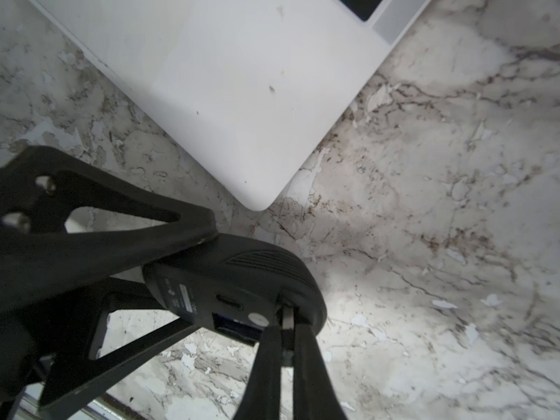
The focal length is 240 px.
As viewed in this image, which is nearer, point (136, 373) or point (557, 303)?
point (557, 303)

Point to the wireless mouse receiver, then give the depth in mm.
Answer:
(287,321), 96 mm

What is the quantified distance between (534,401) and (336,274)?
0.122 metres

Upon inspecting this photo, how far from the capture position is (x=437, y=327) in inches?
5.01

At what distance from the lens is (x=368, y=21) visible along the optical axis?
0.098m

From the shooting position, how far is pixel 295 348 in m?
0.080

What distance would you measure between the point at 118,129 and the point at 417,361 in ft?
0.707

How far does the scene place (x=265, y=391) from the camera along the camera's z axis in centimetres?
6.6

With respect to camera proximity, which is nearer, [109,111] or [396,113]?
[396,113]

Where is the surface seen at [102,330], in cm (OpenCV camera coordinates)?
(-9.5, 6.0, 12.7)

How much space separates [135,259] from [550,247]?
18.0cm

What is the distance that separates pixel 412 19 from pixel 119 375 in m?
0.199

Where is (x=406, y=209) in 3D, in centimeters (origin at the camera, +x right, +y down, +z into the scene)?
(6.4, 0.0, 11.8)

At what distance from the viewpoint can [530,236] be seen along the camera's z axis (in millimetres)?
109

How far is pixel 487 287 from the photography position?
118 millimetres

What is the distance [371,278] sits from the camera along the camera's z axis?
0.129 metres

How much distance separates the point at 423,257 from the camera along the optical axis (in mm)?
121

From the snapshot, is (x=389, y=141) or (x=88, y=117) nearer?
(x=389, y=141)
